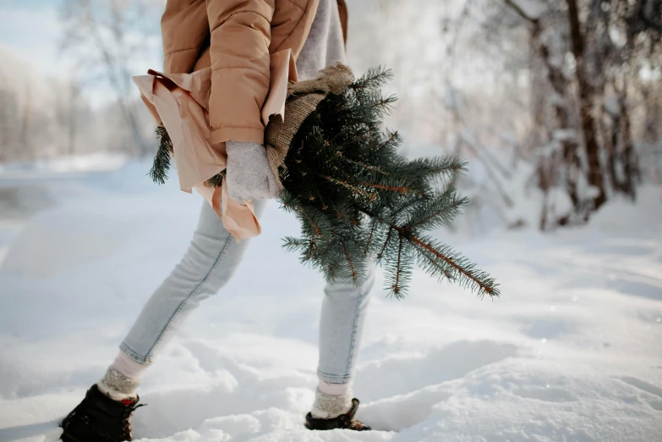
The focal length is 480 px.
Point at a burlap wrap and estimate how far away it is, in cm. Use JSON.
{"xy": [302, 110], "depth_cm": 103.0}
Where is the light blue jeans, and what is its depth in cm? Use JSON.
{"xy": [214, 274], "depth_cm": 125.9}
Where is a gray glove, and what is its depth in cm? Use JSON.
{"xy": [249, 172], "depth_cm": 102.1}
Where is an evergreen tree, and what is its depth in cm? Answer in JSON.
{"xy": [370, 195], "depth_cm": 105.3}
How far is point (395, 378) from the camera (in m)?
1.585
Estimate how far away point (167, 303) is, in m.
1.241
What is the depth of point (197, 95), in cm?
105.0
